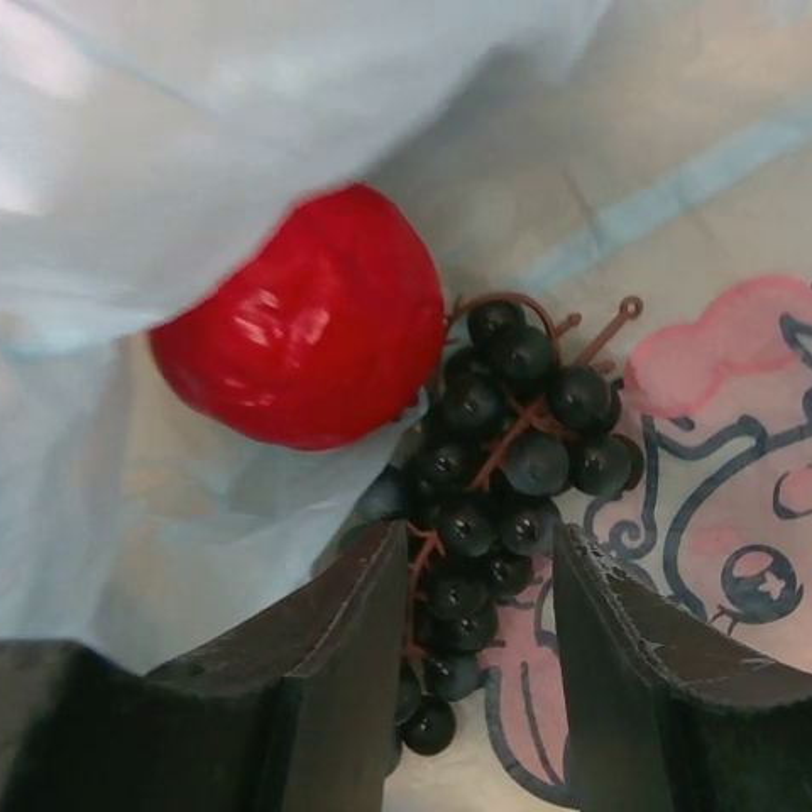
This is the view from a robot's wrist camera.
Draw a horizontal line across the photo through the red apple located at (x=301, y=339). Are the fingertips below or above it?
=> below
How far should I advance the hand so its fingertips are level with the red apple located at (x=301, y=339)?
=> 3 cm
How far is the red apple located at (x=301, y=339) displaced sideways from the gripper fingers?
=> 4 cm left
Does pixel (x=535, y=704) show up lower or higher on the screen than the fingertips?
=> lower
